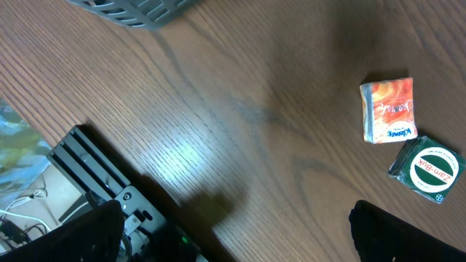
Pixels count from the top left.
(1) does the gripper need to shift right to line up with the orange tissue pack
Solution: yes
(2) What forward distance along the approach axis separates the fingertips from the green box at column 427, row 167? Report lengths in mm.
Solution: I'd say 165 mm.
(3) The gripper must shift which way to line up with the green box, left or right?
Solution: My answer: right.
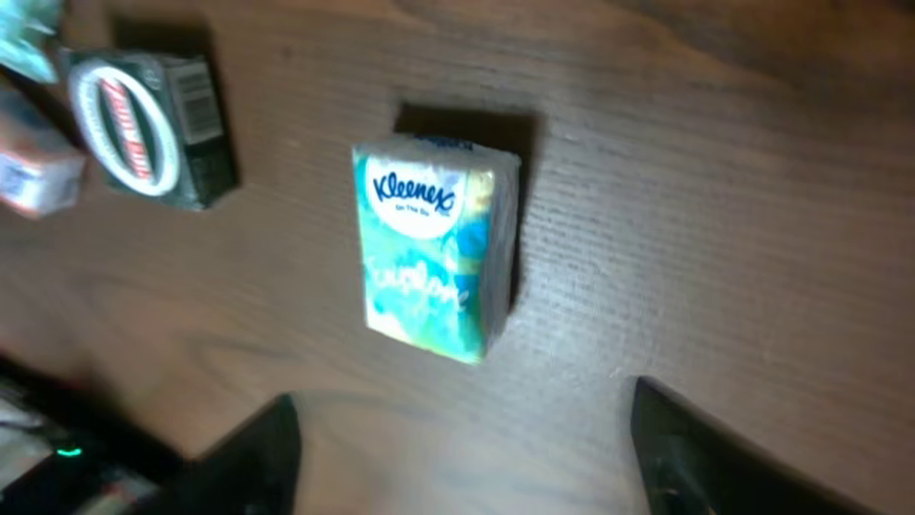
(4) does the gripper need to shift right to line up with the small barcode at column 198, row 108
Solution: no
(5) What forward distance along the approach axis separates the fingertips from the small barcode at column 198, row 108? Report lengths in mm.
Solution: I'd say 126 mm.
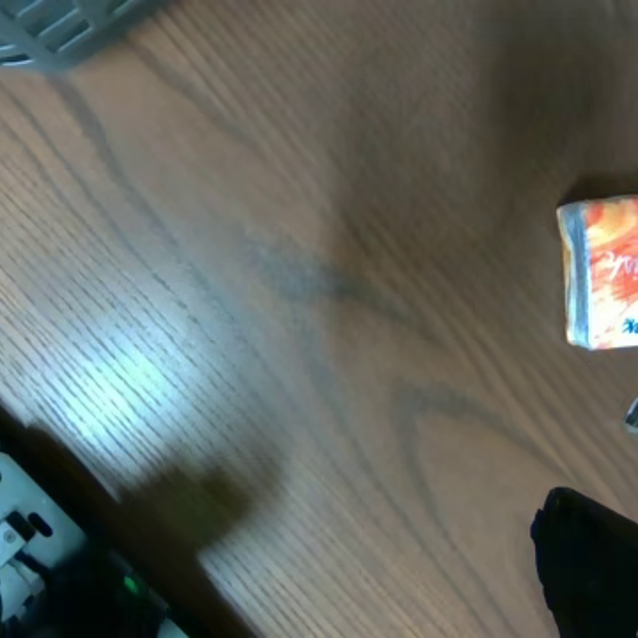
(6) does the gripper need to shift right to line up with the orange box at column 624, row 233
Solution: yes
(7) What forward distance along the approach axis separates the fingertips from the orange box? Report lengths in mm.
Solution: I'd say 192 mm.
